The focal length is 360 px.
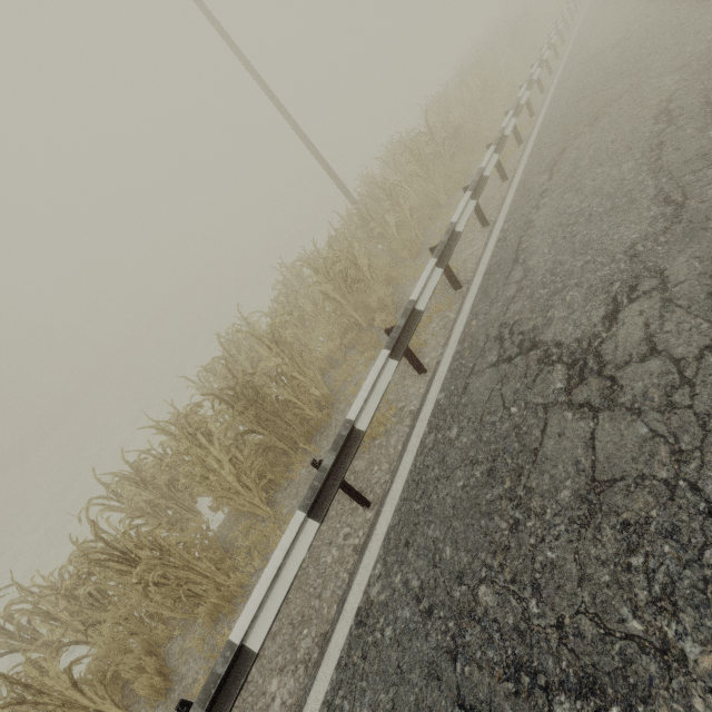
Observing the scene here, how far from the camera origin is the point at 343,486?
3.78 metres

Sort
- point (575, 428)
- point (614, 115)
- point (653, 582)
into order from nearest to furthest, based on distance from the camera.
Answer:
point (653, 582) → point (575, 428) → point (614, 115)

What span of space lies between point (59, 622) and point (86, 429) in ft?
94.6

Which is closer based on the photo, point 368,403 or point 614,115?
point 368,403

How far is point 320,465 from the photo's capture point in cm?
346

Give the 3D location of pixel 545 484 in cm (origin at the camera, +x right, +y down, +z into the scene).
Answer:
(149, 101, 279)

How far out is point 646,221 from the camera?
4.09m

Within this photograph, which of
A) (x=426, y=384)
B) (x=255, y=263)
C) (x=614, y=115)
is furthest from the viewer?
(x=255, y=263)

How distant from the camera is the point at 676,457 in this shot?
2.36 metres

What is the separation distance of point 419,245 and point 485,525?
22.7ft

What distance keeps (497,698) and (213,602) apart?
3.48m

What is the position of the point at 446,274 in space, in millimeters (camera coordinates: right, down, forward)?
(1534, -1384, 6023)

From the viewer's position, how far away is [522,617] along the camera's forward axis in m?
2.30

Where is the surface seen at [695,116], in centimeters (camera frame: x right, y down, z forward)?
(471, -333, 494)

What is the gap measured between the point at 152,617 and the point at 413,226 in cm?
886

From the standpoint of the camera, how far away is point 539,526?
2.62m

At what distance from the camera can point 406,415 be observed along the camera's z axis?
4.71 meters

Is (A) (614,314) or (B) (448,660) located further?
(A) (614,314)

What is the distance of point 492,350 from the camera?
430 cm

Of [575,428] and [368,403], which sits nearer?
[575,428]

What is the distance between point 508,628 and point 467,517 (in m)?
0.81
